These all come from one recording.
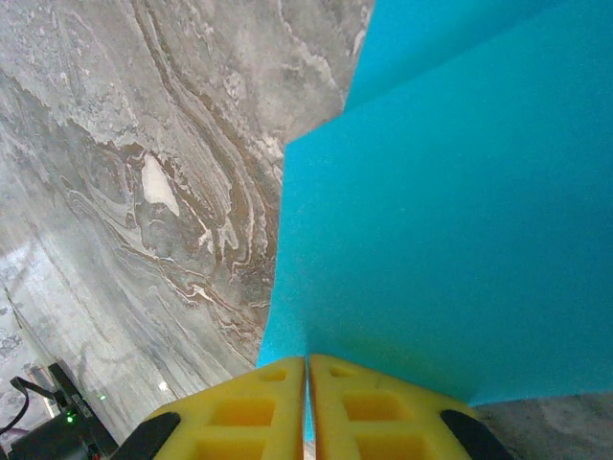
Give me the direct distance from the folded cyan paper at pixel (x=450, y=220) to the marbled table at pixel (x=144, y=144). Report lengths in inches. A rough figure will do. Best guess: 4 in.
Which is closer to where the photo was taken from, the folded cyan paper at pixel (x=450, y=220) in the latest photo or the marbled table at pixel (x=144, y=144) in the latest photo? The folded cyan paper is closer to the camera.
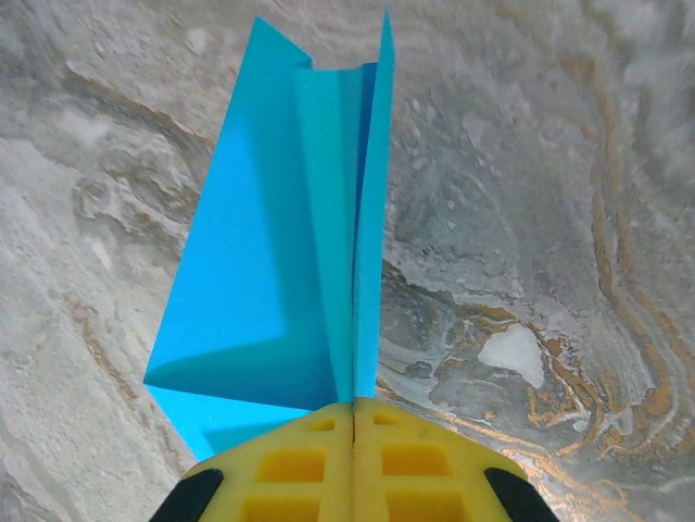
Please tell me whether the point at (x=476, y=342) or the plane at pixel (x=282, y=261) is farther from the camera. It would be the point at (x=476, y=342).
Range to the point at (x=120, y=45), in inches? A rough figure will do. I'd estimate 8 in.
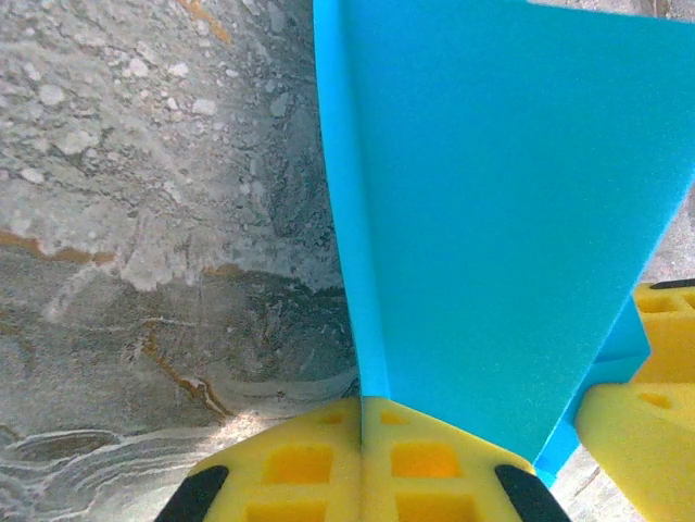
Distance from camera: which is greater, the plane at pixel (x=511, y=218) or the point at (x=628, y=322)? The point at (x=628, y=322) is the farther one.
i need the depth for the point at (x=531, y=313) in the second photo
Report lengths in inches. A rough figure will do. About 5 in.
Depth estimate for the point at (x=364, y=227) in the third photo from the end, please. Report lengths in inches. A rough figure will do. Roughly 3 in.
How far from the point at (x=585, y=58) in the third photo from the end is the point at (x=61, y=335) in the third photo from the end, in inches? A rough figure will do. Just about 17 in.
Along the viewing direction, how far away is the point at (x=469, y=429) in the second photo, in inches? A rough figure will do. Close to 6 in.
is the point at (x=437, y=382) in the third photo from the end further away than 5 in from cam No
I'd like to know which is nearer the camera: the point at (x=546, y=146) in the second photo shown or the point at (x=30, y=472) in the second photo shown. Looks like the point at (x=546, y=146) in the second photo shown.
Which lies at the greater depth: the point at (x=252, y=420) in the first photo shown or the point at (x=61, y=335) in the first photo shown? My answer is the point at (x=61, y=335) in the first photo shown.
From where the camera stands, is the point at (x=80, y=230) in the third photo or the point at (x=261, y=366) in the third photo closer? The point at (x=80, y=230) in the third photo.
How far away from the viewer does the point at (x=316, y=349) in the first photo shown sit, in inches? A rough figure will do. Somewhere near 3 in.
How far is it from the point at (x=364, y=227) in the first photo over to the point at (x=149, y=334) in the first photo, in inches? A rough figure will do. Close to 6 in.
